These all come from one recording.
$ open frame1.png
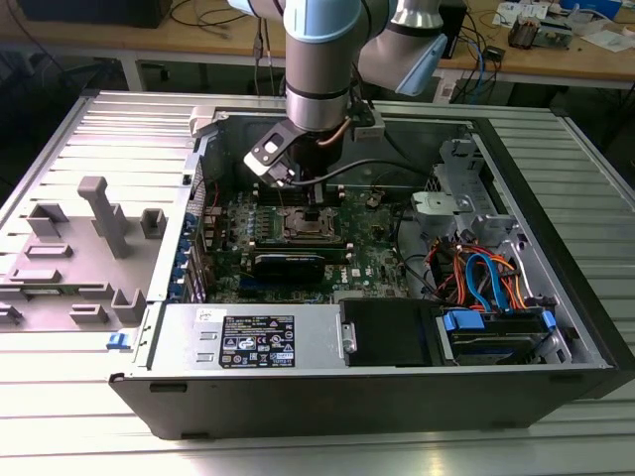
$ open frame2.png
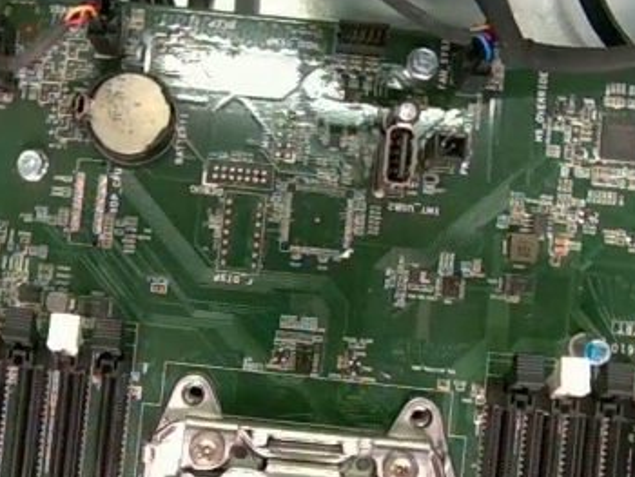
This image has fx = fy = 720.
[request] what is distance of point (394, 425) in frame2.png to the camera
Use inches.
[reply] 7
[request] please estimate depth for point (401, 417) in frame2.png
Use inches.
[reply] 7
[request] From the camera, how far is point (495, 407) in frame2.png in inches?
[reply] 7
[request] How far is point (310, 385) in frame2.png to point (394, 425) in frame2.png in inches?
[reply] 1
